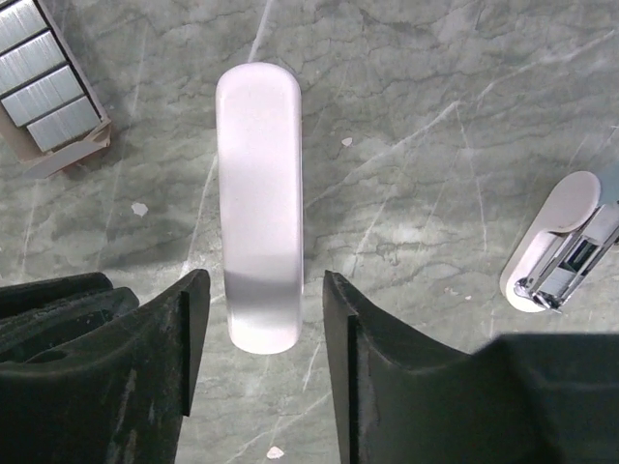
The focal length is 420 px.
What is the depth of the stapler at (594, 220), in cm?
16.3
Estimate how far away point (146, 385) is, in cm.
8.8
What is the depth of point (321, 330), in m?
0.211
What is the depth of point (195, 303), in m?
0.139
